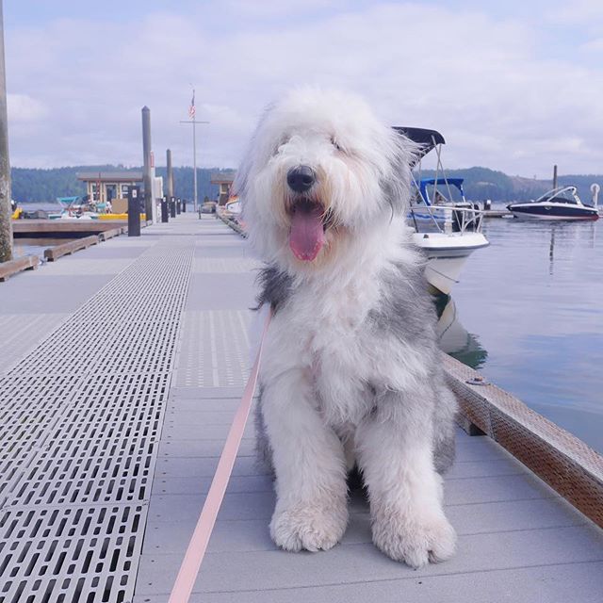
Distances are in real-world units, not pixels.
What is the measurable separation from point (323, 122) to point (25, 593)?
1.87m

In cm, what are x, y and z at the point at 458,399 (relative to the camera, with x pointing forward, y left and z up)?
(386, -89, -56)

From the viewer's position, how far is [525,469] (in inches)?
123

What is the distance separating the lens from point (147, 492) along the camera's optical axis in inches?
116

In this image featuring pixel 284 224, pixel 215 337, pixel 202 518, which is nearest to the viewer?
pixel 202 518

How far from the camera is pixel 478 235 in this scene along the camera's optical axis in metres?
13.3

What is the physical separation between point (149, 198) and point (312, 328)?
95.0 ft

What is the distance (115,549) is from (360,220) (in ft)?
4.85

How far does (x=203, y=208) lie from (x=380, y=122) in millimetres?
52114

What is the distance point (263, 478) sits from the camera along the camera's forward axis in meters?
3.13

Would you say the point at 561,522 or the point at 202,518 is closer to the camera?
the point at 202,518

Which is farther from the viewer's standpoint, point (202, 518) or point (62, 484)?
point (62, 484)

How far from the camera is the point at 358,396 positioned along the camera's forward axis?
8.13 feet

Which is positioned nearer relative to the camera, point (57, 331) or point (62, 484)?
point (62, 484)

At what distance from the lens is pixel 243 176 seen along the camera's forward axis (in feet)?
8.55

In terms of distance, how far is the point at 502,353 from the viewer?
325 inches

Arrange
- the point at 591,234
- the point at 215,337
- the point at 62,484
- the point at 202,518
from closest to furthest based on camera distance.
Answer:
the point at 202,518, the point at 62,484, the point at 215,337, the point at 591,234

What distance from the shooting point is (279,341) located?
98.5 inches

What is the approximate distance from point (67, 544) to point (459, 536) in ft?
4.77

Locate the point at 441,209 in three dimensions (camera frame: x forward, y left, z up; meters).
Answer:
(13.23, -2.72, 1.79)

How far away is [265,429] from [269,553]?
1.61 feet

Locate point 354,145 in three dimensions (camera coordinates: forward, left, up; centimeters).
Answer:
(239, -19, 55)

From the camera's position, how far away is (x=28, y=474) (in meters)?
3.12
